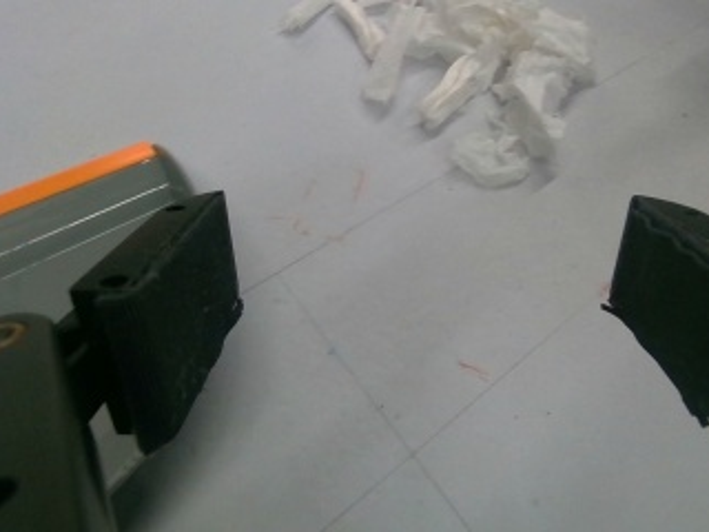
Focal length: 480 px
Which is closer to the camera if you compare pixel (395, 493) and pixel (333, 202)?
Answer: pixel (395, 493)
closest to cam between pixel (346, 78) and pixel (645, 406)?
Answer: pixel (645, 406)
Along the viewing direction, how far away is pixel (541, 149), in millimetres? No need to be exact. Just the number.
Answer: 238
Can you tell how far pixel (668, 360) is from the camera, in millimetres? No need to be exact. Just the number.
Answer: 80
